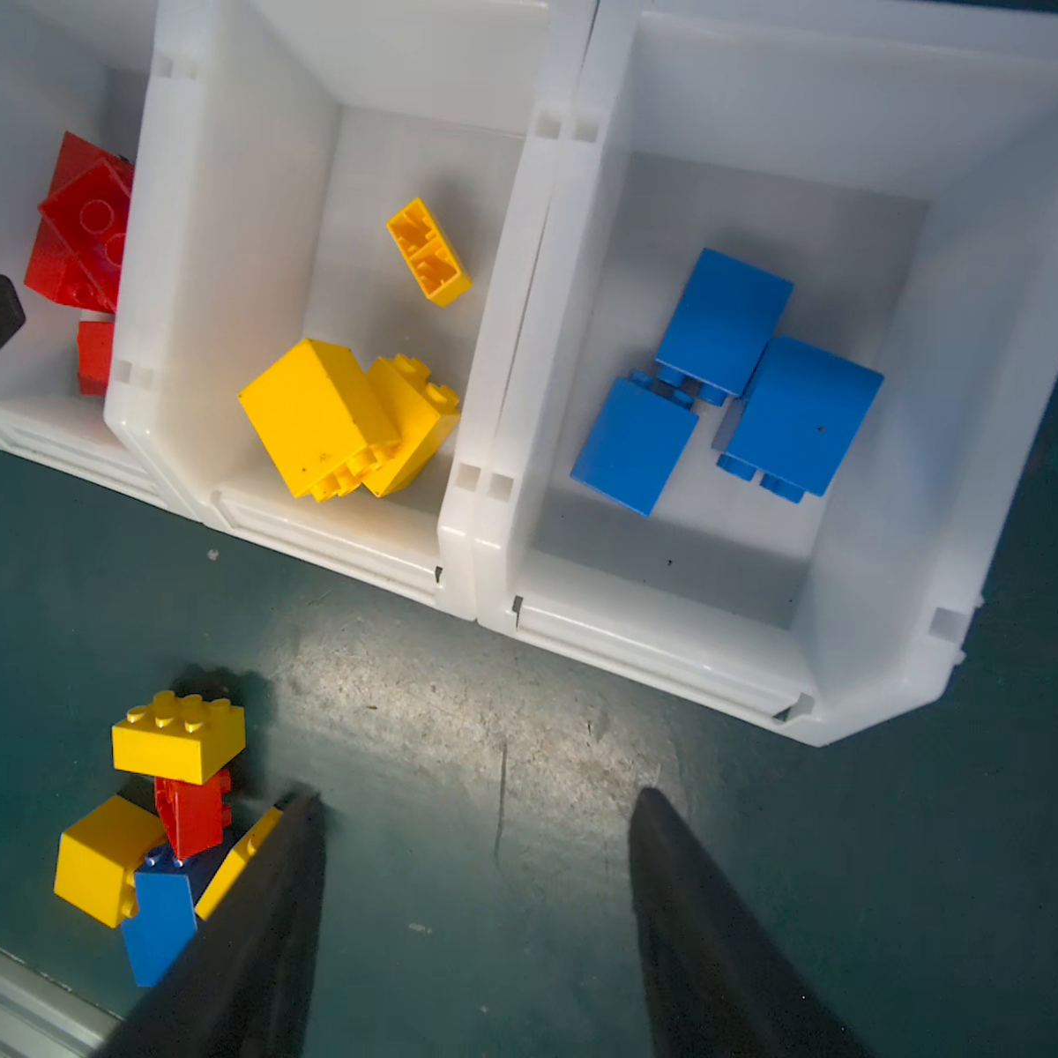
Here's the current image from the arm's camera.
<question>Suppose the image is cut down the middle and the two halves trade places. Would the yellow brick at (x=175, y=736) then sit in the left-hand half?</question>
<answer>no</answer>
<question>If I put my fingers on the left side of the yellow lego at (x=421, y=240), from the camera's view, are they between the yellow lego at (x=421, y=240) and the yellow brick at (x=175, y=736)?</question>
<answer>yes</answer>
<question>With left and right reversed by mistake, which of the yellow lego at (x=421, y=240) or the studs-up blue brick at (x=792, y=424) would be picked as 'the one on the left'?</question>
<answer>the studs-up blue brick</answer>
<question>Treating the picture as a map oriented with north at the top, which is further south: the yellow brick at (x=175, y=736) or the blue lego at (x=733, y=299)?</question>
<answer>the yellow brick</answer>
